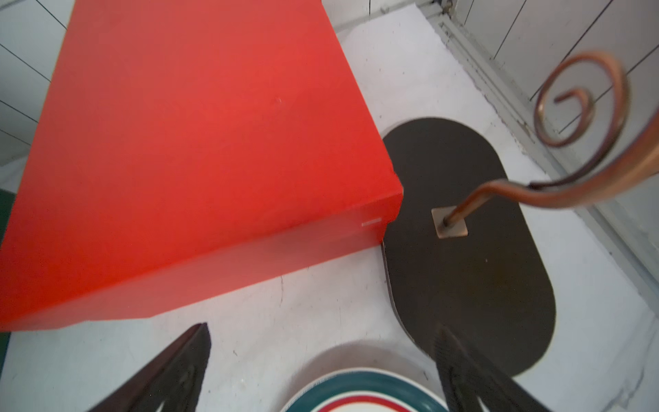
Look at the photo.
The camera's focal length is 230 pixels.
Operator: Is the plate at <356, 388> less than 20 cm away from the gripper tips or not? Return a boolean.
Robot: true
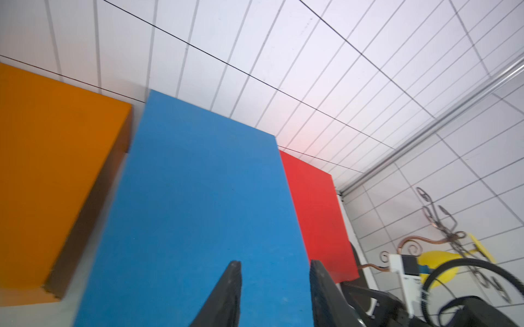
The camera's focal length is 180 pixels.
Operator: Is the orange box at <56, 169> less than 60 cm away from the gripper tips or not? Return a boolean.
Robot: true
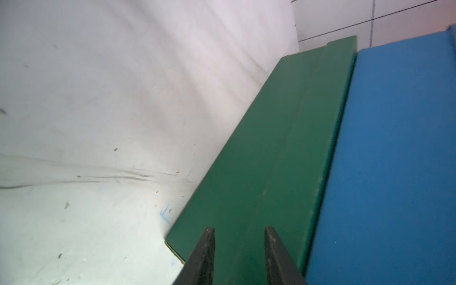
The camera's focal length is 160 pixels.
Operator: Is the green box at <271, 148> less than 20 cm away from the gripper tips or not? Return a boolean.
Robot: true
